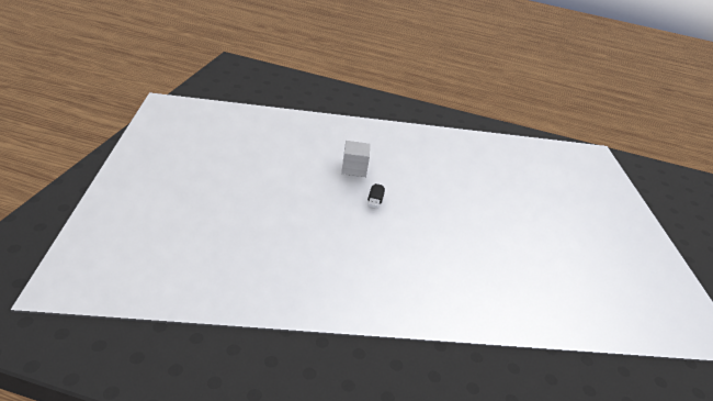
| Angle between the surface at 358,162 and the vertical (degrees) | 0 |
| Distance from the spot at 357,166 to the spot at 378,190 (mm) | 48 |
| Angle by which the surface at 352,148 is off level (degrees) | 1 |
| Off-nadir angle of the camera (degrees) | 53 |
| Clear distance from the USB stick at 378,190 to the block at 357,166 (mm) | 24 |
